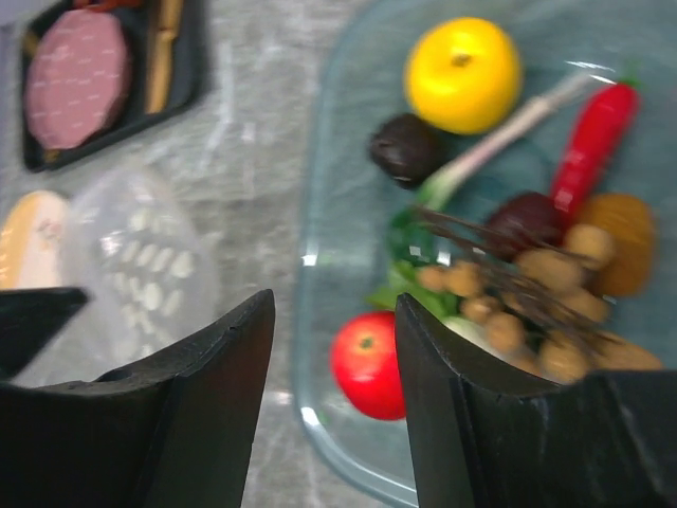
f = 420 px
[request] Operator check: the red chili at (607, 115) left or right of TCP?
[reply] right
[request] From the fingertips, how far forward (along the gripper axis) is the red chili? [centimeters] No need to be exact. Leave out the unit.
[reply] 17
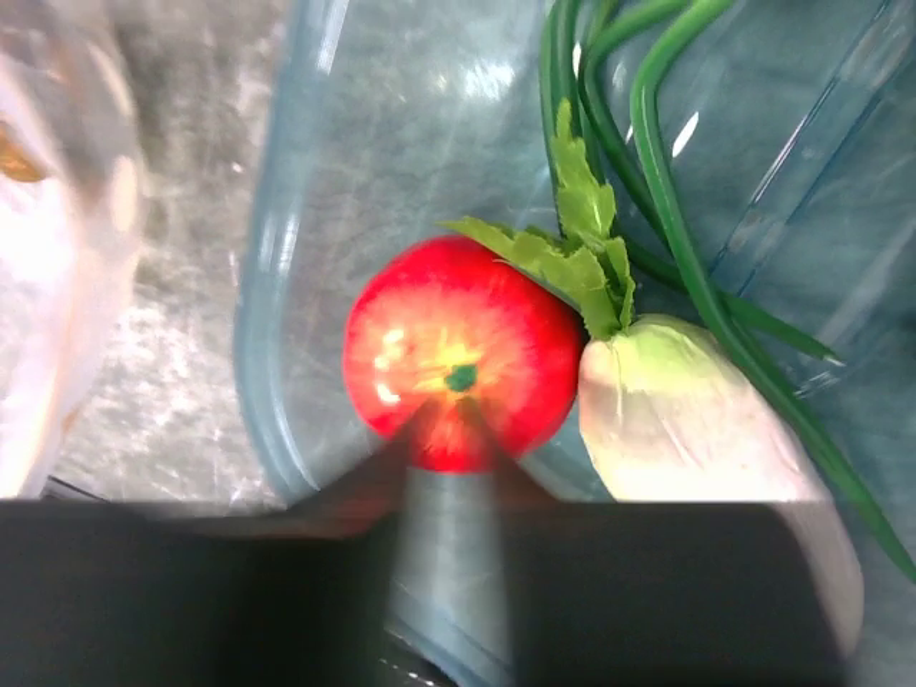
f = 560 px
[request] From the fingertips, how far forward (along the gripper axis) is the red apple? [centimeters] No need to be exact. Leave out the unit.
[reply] 2
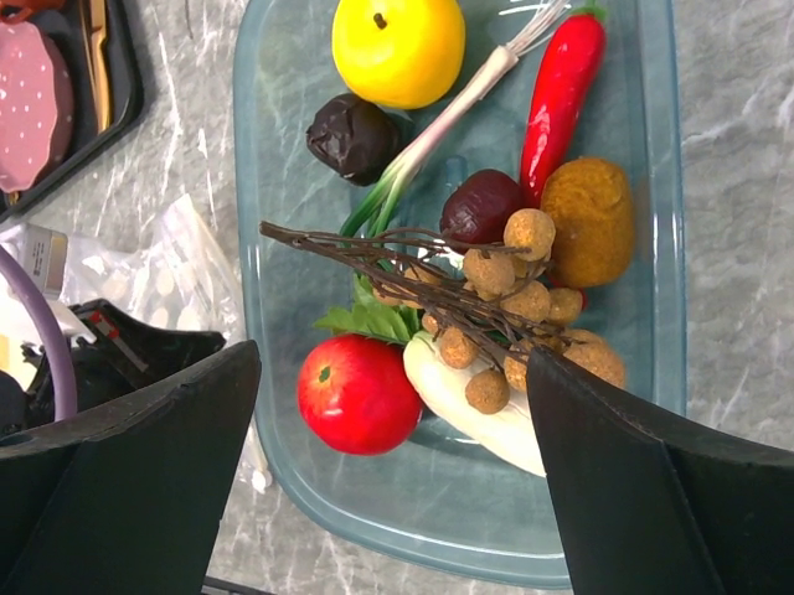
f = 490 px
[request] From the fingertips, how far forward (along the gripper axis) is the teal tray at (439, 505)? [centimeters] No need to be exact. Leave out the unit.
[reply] 3
